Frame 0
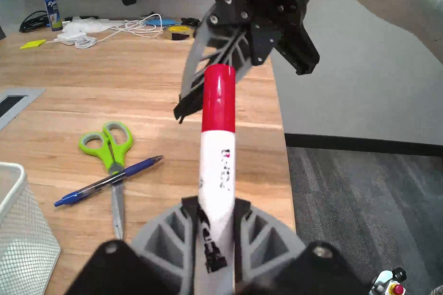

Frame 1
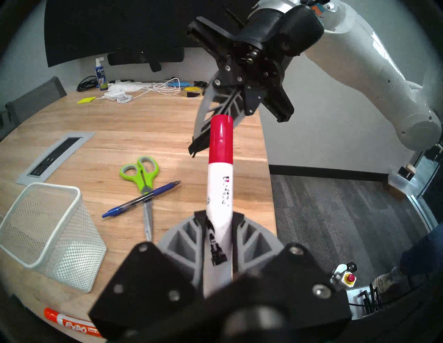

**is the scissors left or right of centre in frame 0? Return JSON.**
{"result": "left"}

